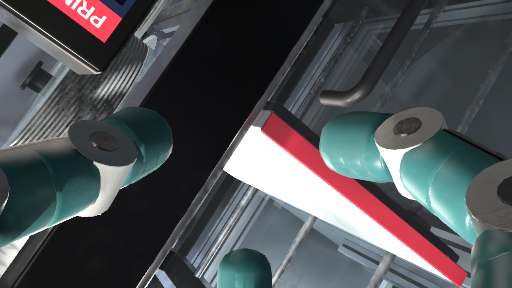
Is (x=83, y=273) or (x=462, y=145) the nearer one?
(x=462, y=145)

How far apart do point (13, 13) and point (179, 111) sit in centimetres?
9.4

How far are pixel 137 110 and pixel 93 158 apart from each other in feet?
0.090

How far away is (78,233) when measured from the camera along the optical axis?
0.241 m

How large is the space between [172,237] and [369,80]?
168mm

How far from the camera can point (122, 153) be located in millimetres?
101

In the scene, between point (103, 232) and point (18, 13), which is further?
point (103, 232)

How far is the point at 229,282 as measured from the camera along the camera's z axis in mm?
142

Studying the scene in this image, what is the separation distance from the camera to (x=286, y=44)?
28.3 centimetres

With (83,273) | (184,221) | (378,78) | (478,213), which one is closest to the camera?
(478,213)

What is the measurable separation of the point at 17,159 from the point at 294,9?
0.229m

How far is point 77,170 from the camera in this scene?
90 millimetres

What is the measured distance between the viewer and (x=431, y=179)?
3.56 inches

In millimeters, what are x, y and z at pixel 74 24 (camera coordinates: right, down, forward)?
(-87, -57, 215)

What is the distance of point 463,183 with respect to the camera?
0.270 ft

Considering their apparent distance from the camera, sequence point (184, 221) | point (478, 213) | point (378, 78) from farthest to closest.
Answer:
point (184, 221), point (378, 78), point (478, 213)

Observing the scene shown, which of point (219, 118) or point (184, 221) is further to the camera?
point (184, 221)

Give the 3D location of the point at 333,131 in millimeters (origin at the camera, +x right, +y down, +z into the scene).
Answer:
(21, -3, 119)

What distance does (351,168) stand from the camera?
0.383ft

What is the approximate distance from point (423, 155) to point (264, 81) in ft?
0.633

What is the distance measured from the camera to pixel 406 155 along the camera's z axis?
98mm

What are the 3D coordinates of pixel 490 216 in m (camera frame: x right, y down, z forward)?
(0.038, 0.012, 0.073)

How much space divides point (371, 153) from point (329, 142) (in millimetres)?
14
